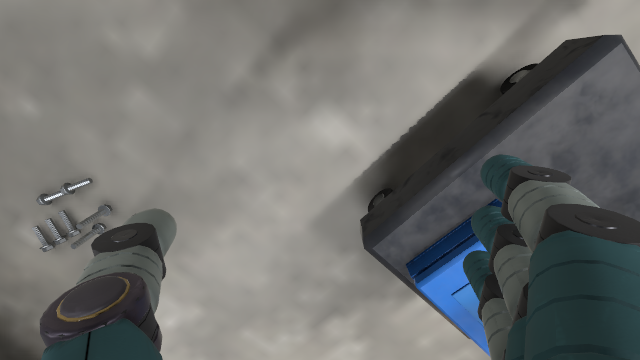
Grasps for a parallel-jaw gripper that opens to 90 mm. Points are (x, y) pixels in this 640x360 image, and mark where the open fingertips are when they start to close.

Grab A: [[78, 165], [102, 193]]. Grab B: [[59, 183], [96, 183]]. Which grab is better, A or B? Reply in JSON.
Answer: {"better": "B", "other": "off_balance"}

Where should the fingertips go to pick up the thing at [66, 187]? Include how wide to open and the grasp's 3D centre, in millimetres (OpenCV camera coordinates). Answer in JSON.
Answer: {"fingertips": [[52, 181], [87, 196]], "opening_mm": 75, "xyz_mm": [-552, 20, 628]}

